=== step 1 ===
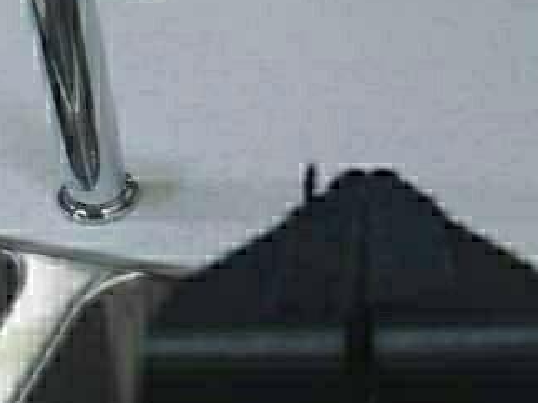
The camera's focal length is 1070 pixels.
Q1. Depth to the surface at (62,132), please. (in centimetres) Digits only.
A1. 69.0

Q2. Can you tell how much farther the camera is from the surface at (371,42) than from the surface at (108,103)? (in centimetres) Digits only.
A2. 19.6

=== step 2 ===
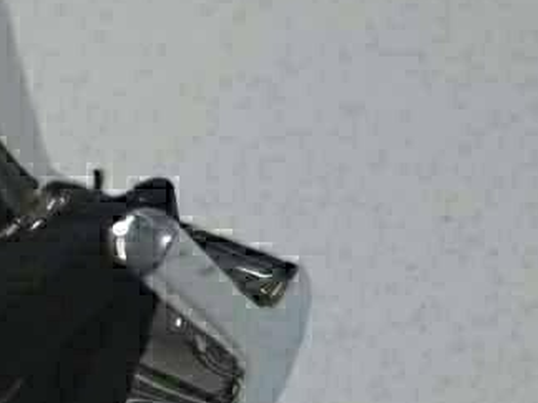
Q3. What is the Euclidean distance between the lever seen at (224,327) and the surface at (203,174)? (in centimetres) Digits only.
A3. 31.0

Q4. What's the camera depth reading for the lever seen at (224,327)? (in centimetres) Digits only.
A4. 17.7

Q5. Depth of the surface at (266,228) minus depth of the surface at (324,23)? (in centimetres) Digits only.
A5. -7.9

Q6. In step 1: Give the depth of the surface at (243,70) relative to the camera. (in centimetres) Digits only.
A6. 86.1

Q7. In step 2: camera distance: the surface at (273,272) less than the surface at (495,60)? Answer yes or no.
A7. yes

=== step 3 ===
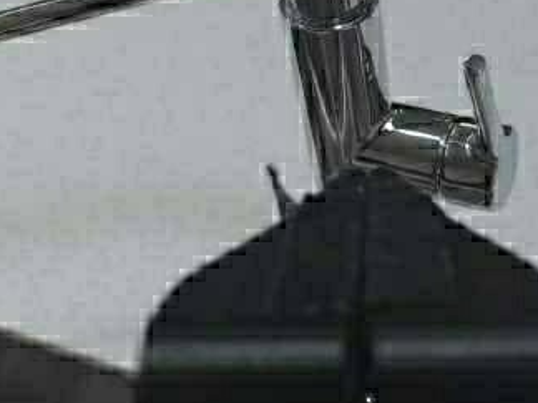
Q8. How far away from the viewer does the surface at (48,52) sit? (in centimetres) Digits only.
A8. 86.7

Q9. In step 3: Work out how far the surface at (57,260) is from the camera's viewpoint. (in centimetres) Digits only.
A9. 70.8

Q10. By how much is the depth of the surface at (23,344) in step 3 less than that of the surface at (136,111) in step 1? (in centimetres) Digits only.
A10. 14.6

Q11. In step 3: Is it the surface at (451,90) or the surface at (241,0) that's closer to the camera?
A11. surface at (451,90)

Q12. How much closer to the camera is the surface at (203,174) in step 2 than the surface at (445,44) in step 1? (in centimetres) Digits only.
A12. 39.4

